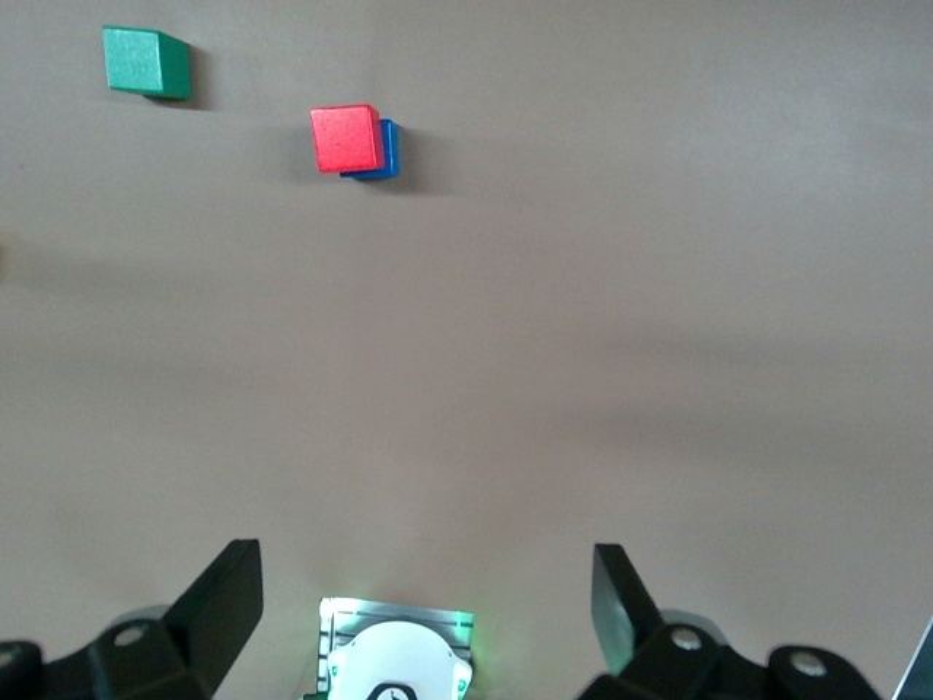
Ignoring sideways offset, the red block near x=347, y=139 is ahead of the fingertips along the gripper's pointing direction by 23 cm.
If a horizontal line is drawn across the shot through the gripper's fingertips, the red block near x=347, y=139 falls above it.
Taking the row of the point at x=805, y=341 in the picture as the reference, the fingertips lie below it.
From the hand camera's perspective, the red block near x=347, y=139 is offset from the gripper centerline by 18 cm up.
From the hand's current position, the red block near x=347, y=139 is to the left.
